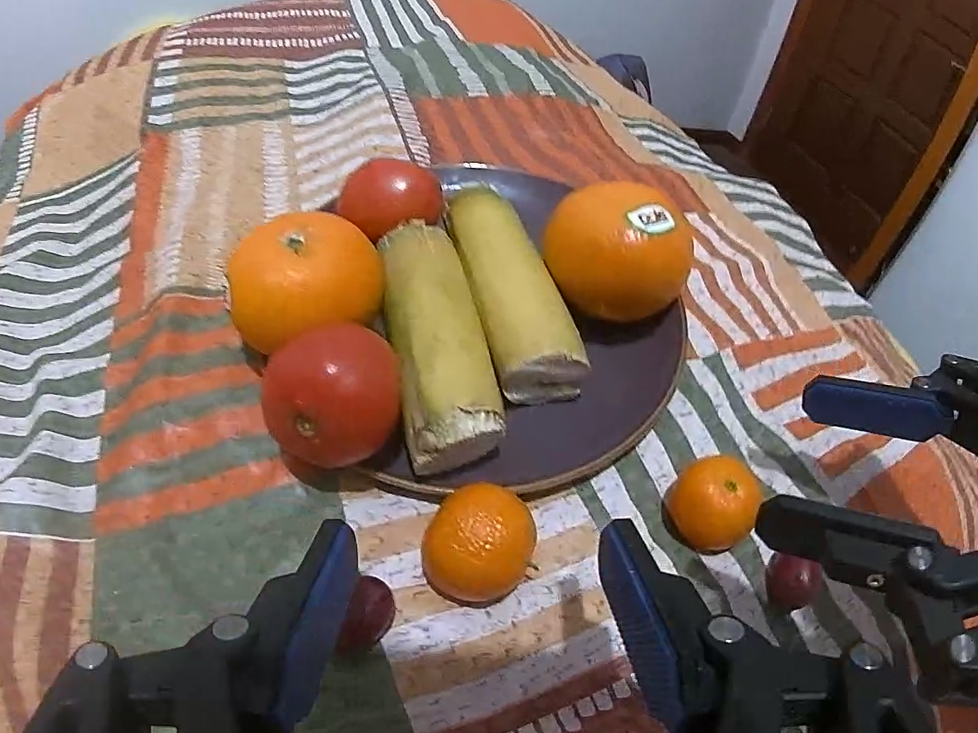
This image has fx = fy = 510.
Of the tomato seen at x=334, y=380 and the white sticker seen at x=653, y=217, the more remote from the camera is the white sticker.
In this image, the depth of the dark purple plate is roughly 19 cm.
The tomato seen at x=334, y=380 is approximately 4 cm in width.
